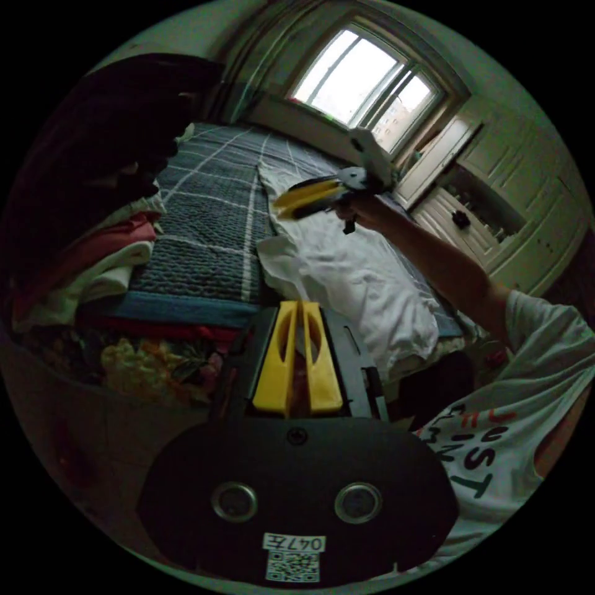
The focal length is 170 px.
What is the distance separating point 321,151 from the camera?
1737 mm

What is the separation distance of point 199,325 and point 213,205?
0.313m

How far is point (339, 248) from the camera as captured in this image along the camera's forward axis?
50.1 centimetres

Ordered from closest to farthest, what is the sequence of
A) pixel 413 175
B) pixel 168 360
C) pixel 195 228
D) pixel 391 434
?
pixel 391 434, pixel 168 360, pixel 195 228, pixel 413 175

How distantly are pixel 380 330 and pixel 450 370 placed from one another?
47.1 centimetres

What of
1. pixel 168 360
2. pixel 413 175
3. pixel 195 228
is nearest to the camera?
pixel 168 360

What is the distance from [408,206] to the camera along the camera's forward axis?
5.877 ft

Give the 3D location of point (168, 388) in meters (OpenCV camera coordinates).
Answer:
(-0.168, 0.111, 0.170)

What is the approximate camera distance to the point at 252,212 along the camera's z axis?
41.0cm

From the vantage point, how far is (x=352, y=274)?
1.489ft

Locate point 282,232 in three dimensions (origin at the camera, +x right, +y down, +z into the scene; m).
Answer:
(-0.040, -0.168, 0.402)

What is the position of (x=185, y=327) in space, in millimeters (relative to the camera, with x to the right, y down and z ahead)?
(-151, 33, 200)

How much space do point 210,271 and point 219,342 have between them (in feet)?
0.390

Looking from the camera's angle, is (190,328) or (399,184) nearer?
(190,328)

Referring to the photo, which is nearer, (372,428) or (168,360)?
(372,428)

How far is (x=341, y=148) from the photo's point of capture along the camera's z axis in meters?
1.683

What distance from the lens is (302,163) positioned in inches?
38.25

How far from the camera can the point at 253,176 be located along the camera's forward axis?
0.540m

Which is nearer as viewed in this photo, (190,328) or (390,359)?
(190,328)

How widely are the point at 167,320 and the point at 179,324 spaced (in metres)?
0.018

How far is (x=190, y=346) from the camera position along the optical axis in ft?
0.655

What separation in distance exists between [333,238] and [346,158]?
217.9 cm

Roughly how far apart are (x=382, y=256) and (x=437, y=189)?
195.5 cm
